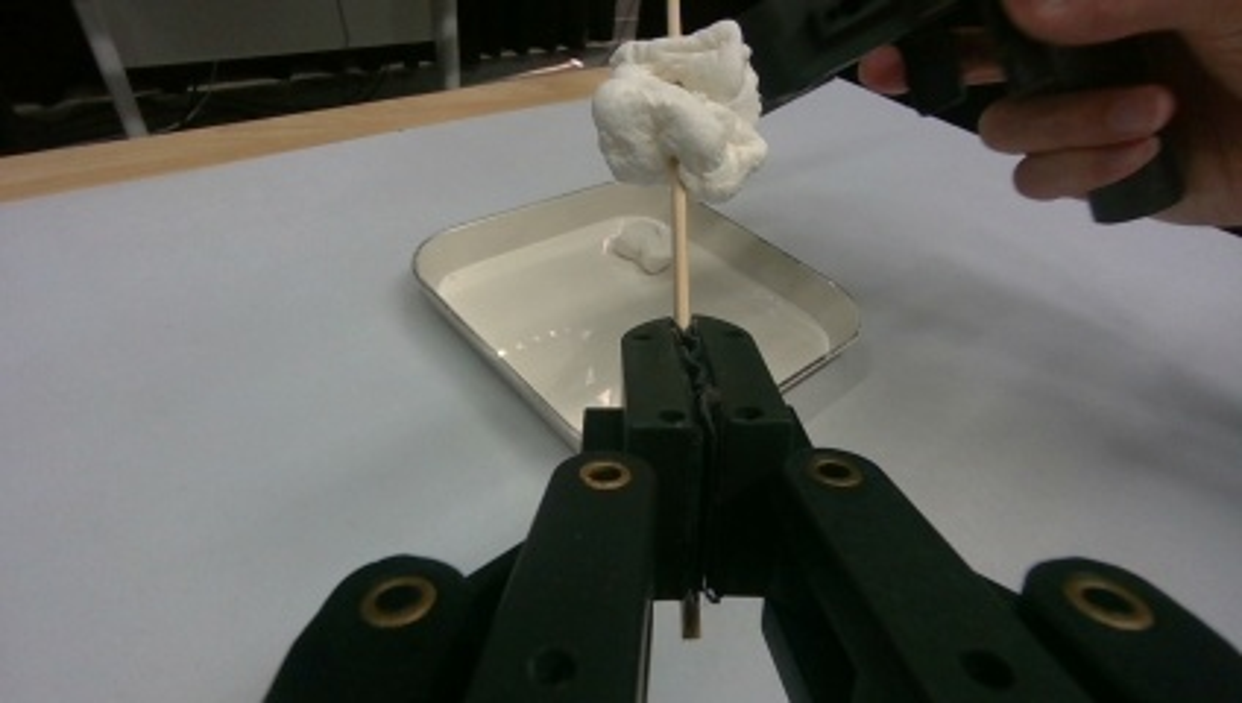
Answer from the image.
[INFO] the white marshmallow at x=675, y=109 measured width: 0.045 m.
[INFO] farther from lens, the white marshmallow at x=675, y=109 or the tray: The tray.
